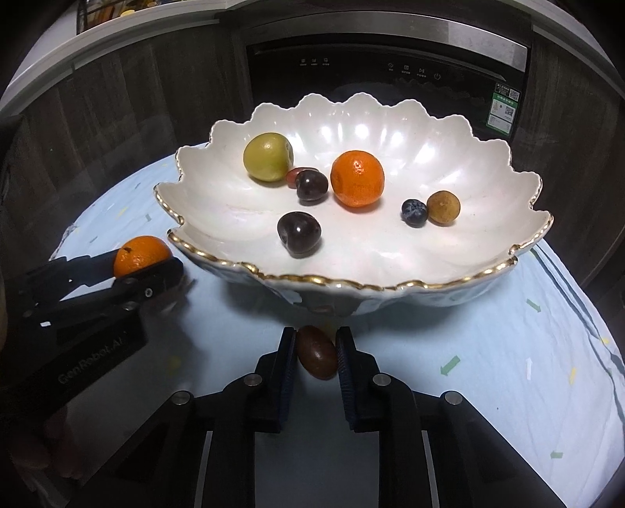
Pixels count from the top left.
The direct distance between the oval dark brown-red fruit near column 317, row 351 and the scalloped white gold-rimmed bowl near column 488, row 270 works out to 3 inches.
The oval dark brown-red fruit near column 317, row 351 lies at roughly 4 inches from the camera.
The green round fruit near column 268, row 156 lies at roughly 7 inches from the camera.
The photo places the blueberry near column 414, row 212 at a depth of 6 inches.
